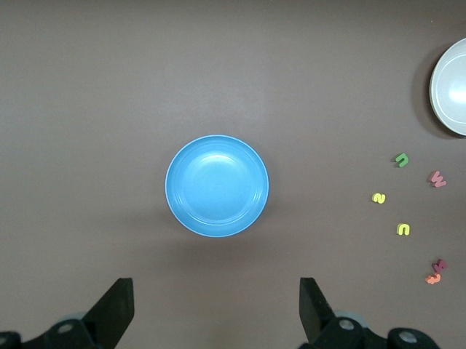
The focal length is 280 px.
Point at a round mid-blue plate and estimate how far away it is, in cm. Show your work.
Position in the image: (217, 178)
Edge pixels: (165, 186), (268, 186)
Apparent size = 268 − 165 = 103 px
Physical size ≈ 19.6 cm
Depth = focal length × physical size / apparent size = 280 × 19.6 / 103 = 53.3 cm
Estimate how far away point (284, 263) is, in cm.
59.0
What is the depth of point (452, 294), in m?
0.629
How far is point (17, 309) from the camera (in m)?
0.557
